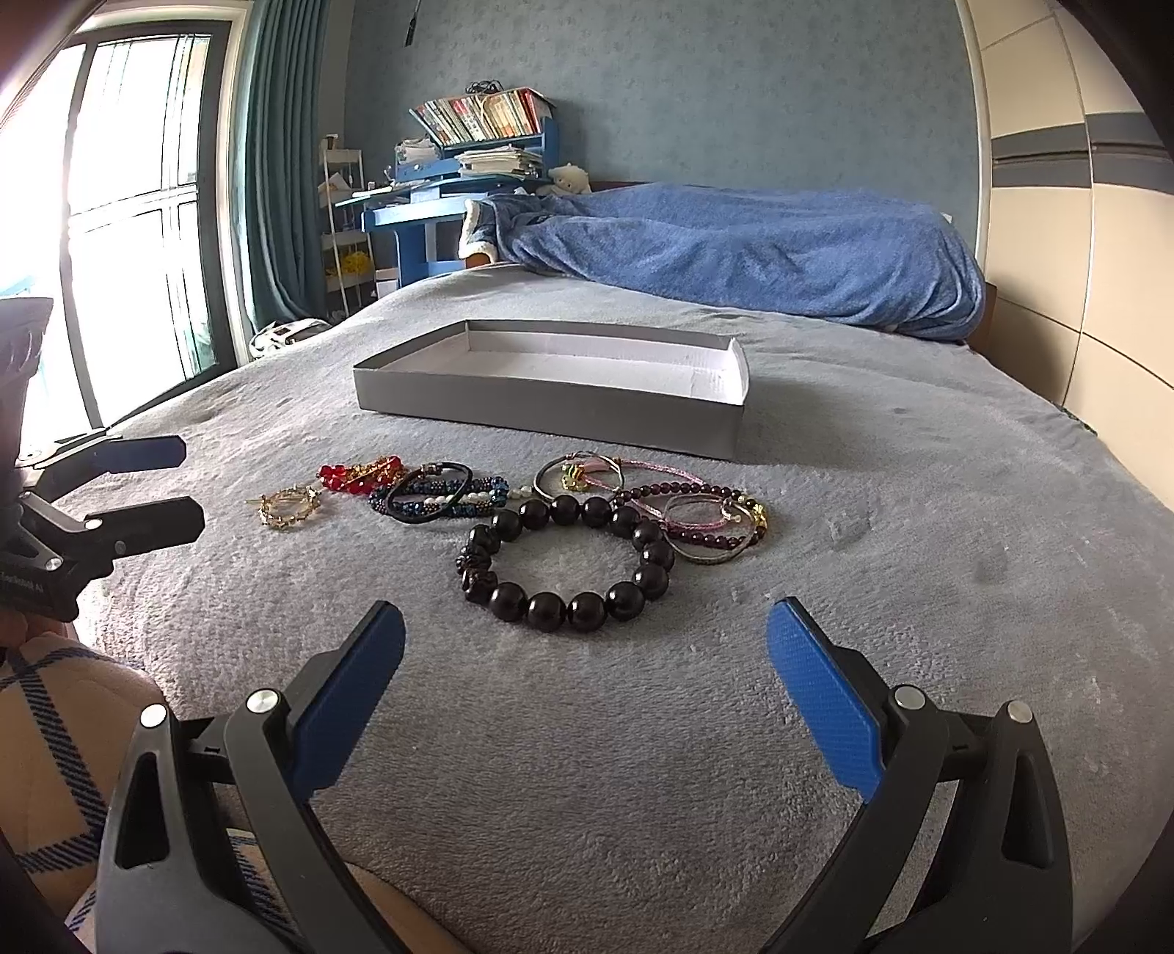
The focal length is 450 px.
Prompt: Tell me the width of the jewelry at (507, 601) in the real world.
A) 8.9cm
B) 6.3cm
C) 12.5cm
Response: A

Prompt: Identify the one closer to the camera: the blanket at (866, 260) or the grey bedspread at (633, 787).
A) the blanket
B) the grey bedspread
Response: B

